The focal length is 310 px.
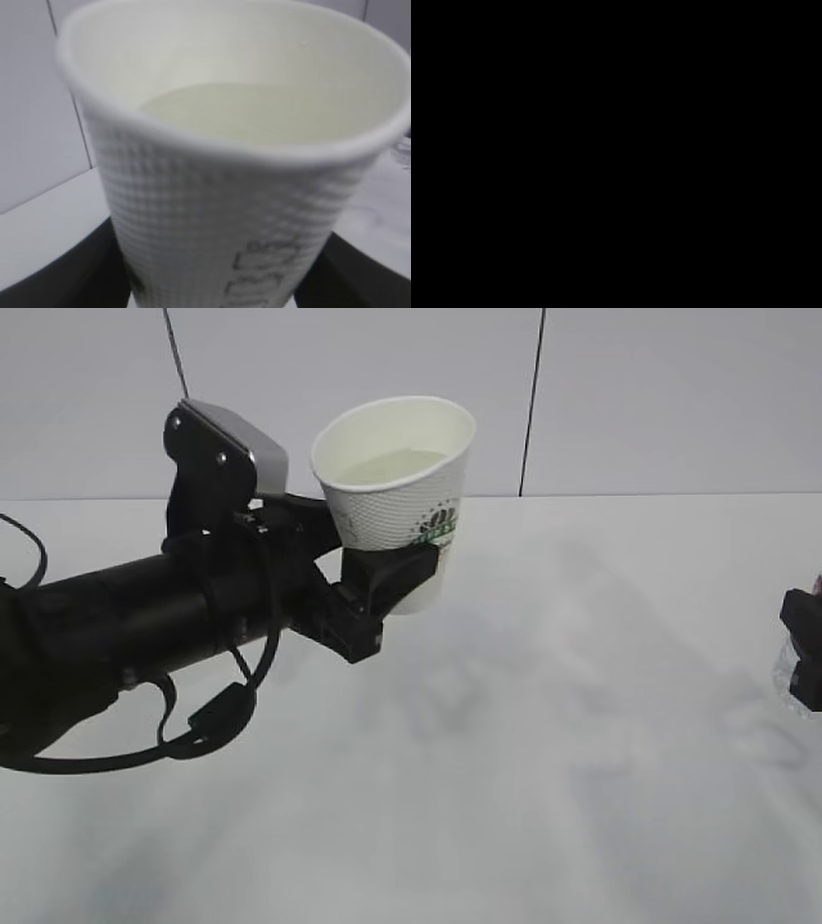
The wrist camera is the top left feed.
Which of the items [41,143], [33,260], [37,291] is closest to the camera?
[37,291]

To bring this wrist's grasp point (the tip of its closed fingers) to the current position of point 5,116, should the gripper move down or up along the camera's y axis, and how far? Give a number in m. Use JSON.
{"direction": "up", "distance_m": 0.068}

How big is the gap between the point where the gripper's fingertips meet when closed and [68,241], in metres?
0.26

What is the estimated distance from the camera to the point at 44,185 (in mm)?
434

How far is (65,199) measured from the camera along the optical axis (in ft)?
1.25

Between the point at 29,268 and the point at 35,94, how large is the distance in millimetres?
218

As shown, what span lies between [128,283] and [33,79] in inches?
14.74

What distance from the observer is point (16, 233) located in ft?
1.10

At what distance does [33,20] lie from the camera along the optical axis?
14.63 inches

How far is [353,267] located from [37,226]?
0.35 metres

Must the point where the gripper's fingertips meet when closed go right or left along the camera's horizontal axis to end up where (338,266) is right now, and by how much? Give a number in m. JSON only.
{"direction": "right", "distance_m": 0.030}

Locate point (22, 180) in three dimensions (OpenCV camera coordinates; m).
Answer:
(-0.246, 0.047, 0.421)

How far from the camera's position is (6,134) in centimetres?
40.4

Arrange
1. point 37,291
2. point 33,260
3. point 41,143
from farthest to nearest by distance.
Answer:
point 41,143
point 33,260
point 37,291

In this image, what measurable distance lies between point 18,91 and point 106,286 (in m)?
0.39

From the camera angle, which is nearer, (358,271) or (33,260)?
(358,271)

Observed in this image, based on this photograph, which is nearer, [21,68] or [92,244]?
[92,244]

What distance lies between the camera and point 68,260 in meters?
0.08

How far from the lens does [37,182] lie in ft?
1.42

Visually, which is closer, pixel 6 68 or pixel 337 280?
pixel 337 280

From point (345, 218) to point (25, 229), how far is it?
39.2cm

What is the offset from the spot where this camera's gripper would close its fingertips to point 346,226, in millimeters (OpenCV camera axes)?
(181, 75, 297)

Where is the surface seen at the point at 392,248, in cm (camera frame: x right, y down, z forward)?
(22.6, 12.7, 39.0)

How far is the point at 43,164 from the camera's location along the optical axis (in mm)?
441

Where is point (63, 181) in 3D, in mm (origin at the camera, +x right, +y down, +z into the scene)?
(-201, 50, 441)

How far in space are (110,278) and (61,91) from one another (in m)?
0.40

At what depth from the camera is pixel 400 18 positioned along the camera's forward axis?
0.75 m
